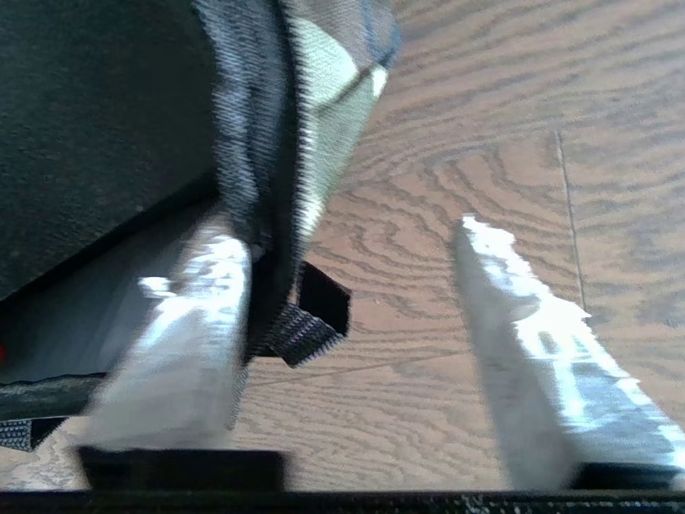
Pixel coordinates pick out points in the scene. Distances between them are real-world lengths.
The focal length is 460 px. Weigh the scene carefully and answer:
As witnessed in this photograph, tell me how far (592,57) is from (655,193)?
8.0 centimetres

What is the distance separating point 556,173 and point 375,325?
0.141 m

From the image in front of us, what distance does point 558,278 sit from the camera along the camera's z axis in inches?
10.94

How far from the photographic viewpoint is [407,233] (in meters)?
0.277

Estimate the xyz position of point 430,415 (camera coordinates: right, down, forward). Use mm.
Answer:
(64, 116, 340)

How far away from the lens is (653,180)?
246mm

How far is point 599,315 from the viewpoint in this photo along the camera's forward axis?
285 mm

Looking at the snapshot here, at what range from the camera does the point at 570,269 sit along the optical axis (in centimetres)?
27.4

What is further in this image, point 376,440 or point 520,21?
point 376,440

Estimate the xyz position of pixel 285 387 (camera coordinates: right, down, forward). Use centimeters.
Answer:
(-4.3, 10.0, 34.6)

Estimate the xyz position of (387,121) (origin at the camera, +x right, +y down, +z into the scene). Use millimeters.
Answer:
(24, -72, 249)

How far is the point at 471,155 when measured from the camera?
0.252 meters

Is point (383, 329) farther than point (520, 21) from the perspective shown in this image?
Yes

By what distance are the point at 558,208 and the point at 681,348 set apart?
0.122 metres

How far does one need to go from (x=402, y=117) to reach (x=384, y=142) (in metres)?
0.016

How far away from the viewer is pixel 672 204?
25.0 cm

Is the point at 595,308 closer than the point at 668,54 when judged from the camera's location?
No

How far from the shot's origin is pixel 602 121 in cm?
23.6

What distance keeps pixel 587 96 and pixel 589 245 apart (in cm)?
8.2

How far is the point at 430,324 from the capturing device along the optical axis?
0.303 metres
